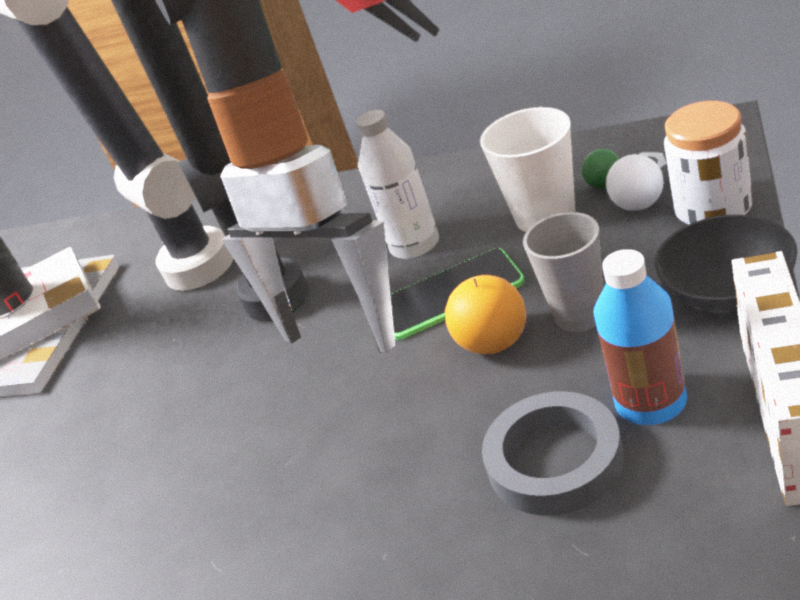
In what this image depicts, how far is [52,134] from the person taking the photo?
3.78 metres

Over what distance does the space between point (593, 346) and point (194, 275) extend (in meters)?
0.48

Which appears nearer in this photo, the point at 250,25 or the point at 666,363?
the point at 250,25

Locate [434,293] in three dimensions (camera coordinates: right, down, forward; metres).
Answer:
(0.035, -0.007, 1.014)

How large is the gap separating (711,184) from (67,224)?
88.1 centimetres

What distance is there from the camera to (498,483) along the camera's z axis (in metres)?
0.78

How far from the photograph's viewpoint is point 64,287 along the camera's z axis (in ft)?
3.81

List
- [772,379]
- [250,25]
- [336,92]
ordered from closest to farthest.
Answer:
[250,25], [772,379], [336,92]

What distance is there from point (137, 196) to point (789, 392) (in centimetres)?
71.0

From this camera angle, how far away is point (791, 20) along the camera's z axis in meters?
2.81

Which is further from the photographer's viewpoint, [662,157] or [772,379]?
[662,157]

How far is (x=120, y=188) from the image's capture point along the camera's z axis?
1130 millimetres

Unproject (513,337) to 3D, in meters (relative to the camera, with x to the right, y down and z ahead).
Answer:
(0.102, 0.034, 0.903)

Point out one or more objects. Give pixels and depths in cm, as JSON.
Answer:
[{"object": "bottle", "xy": [395, 188], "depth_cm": 103.6}, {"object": "jar", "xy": [708, 161], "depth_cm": 92.6}]

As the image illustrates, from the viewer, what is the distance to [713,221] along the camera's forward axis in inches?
36.50

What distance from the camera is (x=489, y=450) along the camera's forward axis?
805mm

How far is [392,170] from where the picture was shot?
3.360 ft

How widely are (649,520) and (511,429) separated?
13.6 centimetres
